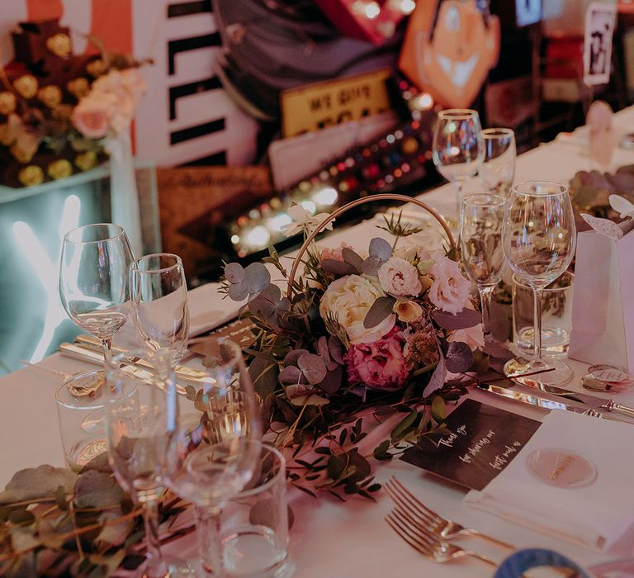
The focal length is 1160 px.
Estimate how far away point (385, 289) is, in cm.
116.9
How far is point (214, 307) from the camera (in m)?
1.528
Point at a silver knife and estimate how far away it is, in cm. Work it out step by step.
Position in the image: (542, 401)
Endpoints: (478, 386), (630, 423)
Apparent size = √((630 − 478)² + (423 − 386)²) = 156 px
Actual size ≈ 16.7 cm
Depth = focal length × actual size / apparent size = 1160 × 16.7 / 156 = 124.2 cm
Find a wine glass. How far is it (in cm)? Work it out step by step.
Position in the image: (213, 448)
Endpoints: (205, 572), (228, 341)
Apparent size = √((228 − 205)² + (572 − 341)²) = 232 px
Actual size ≈ 19.6 cm
Depth = focal length × actual size / apparent size = 1160 × 19.6 / 232 = 98.0 cm
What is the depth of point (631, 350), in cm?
128.4
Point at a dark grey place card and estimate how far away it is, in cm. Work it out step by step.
Position in the image: (474, 444)
Endpoints: (409, 462), (540, 423)
Apparent size = √((540 − 409)² + (462 − 423)²) = 137 px
Actual size ≈ 13.5 cm
Depth = focal length × actual size / apparent size = 1160 × 13.5 / 137 = 114.3 cm
